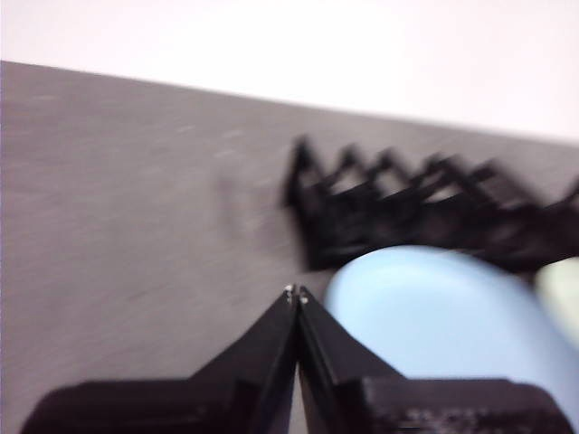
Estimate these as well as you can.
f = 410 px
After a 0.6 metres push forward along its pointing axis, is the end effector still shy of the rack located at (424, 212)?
no

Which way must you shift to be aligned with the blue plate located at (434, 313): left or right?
right

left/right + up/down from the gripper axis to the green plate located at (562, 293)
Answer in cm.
right: 25.4, then down: 13.4

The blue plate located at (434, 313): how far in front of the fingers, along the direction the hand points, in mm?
174

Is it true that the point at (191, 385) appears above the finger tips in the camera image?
no

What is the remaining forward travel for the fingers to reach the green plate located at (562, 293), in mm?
229

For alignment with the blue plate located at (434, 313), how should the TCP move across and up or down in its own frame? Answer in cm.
right: 11.3, then down: 12.0

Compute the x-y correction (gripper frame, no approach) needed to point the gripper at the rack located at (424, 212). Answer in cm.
right: 13.5, then down: 7.5

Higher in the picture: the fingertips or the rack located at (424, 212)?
the rack located at (424, 212)

